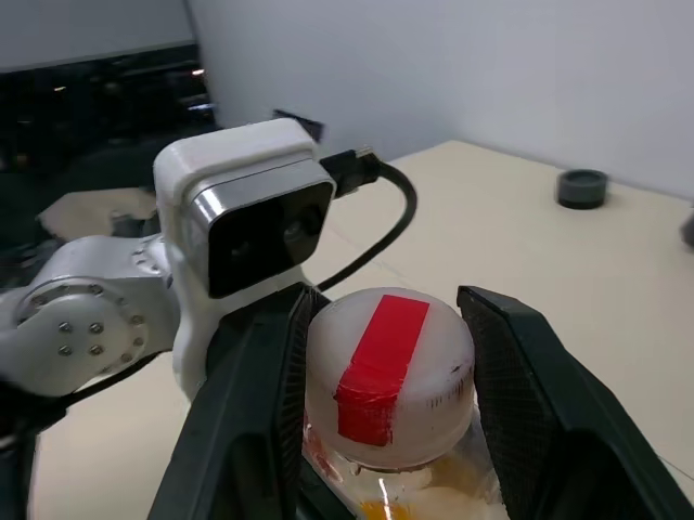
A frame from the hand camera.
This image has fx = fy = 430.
how far away is the spot at pixel (285, 325) from the camera in this shot
Depth: 8.0 centimetres.
What depth does the camera see the spot at pixel (242, 135) at?
It's about 12.4 centimetres away.
How much depth separates the spot at pixel (471, 319) from the spot at pixel (478, 134)?
My estimate is 72.2 centimetres.
The spot at pixel (591, 171): less than 80 centimetres from camera? Write 1 for yes and 0 for no.
1
